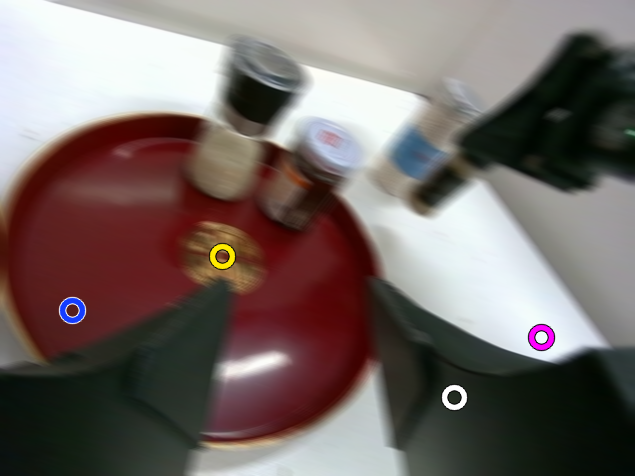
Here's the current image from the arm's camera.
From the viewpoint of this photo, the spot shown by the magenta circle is 19.7 inches away.
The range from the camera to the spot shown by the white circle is 2.4 inches.
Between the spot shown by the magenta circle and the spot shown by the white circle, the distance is 20.9 inches.
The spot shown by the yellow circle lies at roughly 12.9 inches from the camera.
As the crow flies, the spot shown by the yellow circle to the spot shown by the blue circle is 4.6 inches.
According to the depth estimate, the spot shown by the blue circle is 9.8 inches from the camera.
